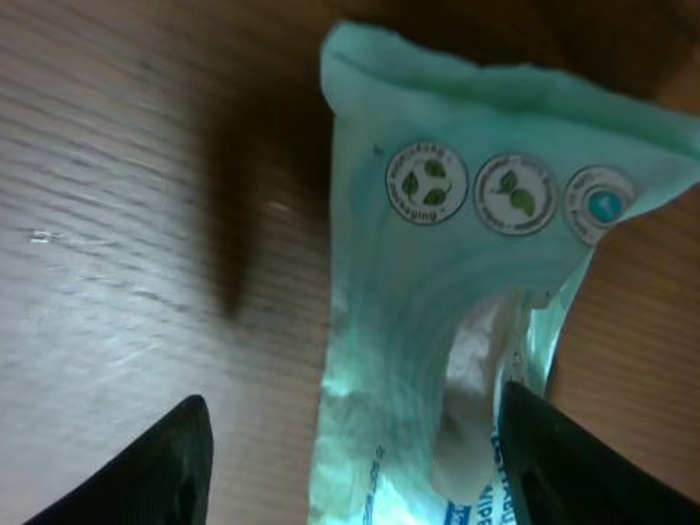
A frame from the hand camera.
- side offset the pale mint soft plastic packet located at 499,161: Right 3 centimeters.
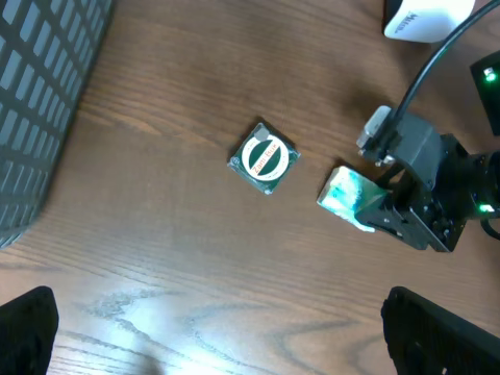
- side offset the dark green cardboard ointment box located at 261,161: Right 5 centimeters.
